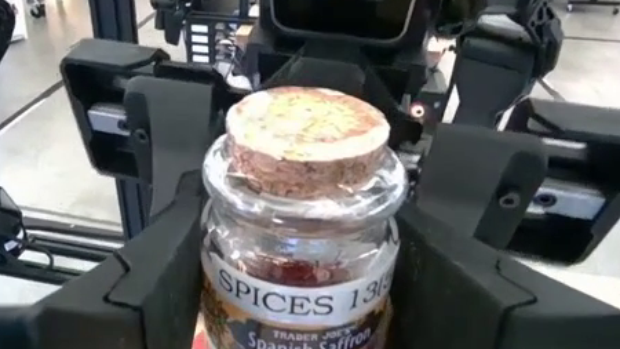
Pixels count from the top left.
Q: Compared to 0.07m, is the cork stopper wider? Answer yes or no.
A: no
Q: Tell me the distance between the camera and the cork stopper. (in meters) Tell me briefly.
A: It's 0.080m away.
